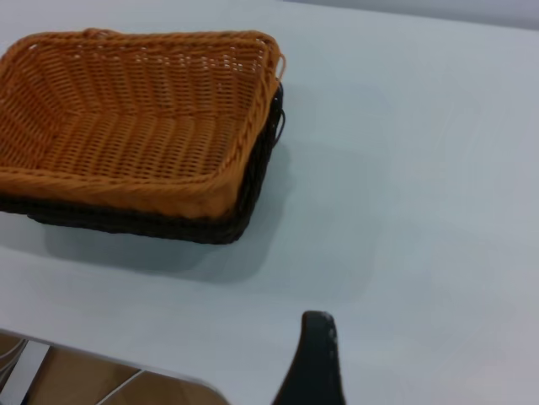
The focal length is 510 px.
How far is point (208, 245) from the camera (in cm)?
54.2
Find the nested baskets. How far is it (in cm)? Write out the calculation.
Location: (135, 127)
Endpoints: (141, 235), (143, 35)
Size in the image = sqrt((143 - 141)**2 + (235 - 35)**2) = 200 px
Physical size ~ 21.4 cm
Depth = focal length * physical size / size in the image = 510 * 21.4 / 200 = 54.6 cm
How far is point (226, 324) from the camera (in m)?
0.492
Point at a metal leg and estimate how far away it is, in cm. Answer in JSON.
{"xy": [26, 371], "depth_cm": 129.8}
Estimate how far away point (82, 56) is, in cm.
57.6
